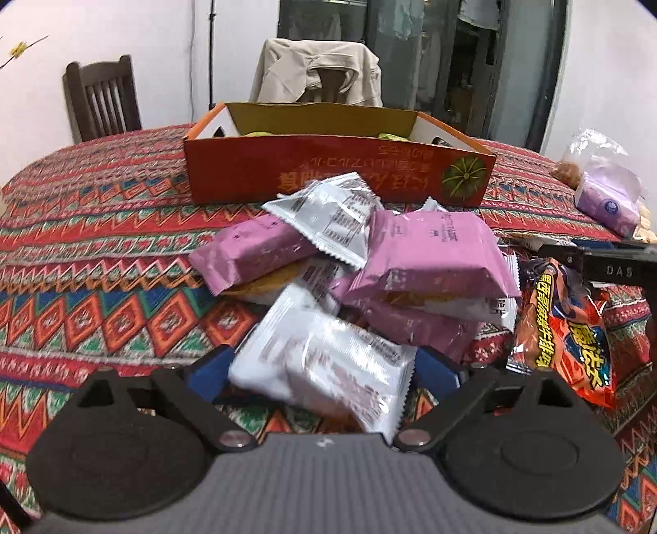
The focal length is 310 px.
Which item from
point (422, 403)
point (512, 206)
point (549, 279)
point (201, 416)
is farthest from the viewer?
point (512, 206)

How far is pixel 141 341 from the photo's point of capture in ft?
0.510

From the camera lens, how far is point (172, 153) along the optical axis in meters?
0.409

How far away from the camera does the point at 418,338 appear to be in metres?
0.163

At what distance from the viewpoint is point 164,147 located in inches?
17.22

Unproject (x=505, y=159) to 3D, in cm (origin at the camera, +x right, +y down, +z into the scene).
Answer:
(39.1, -25.0, 55.6)

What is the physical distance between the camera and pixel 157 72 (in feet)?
3.295

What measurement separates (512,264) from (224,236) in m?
0.189

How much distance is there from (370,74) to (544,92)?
1.938 metres

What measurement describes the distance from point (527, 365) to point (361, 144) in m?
0.224

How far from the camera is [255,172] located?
267 millimetres

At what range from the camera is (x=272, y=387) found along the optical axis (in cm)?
12.3

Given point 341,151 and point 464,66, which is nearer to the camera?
point 341,151

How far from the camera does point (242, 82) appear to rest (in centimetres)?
150.2

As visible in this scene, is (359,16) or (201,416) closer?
(201,416)

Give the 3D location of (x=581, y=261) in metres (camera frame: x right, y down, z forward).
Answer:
(0.194, -0.010, 0.173)

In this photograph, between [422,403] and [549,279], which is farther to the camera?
[549,279]

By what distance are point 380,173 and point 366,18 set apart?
1986mm

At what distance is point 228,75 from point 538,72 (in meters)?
2.414

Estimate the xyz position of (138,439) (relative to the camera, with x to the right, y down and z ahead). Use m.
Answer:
(-0.042, 0.036, 0.051)

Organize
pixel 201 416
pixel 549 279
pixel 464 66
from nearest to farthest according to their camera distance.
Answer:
pixel 201 416
pixel 549 279
pixel 464 66

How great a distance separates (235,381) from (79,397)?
6.9 cm

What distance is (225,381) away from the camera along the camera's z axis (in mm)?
124
